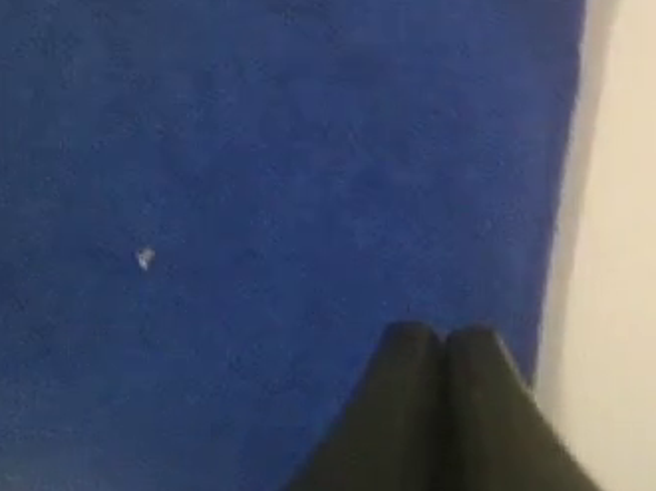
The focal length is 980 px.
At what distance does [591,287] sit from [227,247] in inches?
3.79

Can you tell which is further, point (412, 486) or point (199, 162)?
point (199, 162)

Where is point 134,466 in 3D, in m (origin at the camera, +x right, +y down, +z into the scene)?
(-0.048, 0.055, 0.264)

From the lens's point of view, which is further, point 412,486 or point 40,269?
point 40,269

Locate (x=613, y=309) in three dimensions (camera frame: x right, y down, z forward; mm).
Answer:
(74, 17, 252)

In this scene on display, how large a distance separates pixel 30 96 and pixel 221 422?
4.10 inches

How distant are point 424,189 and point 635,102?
0.062 meters

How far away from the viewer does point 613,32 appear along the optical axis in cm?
25.6

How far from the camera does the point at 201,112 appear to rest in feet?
0.881

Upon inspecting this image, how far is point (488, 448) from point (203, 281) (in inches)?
7.18

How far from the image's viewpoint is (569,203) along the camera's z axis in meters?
0.256

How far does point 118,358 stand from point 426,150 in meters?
0.097

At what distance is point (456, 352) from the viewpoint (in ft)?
0.354

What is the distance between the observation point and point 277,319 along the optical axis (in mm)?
260

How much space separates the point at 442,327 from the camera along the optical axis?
25.0 centimetres

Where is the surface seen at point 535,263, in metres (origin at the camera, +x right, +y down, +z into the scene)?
(0.053, 0.005, 0.249)

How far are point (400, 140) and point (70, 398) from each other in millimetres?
108

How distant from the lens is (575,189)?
0.256 meters

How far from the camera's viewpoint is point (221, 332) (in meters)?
0.263

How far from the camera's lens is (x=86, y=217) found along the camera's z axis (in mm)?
273

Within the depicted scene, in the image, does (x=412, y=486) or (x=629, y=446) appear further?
(x=629, y=446)
